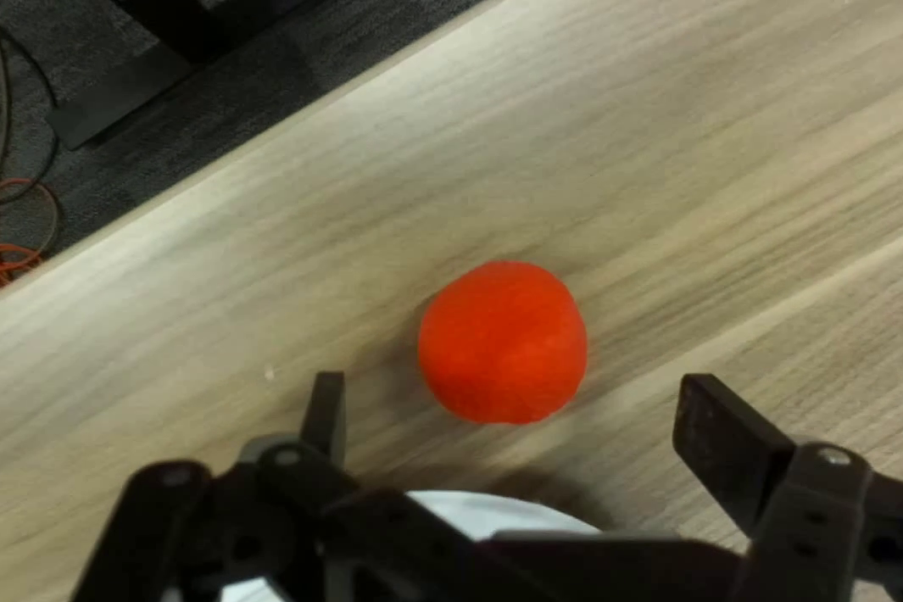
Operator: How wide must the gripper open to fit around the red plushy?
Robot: 43 mm
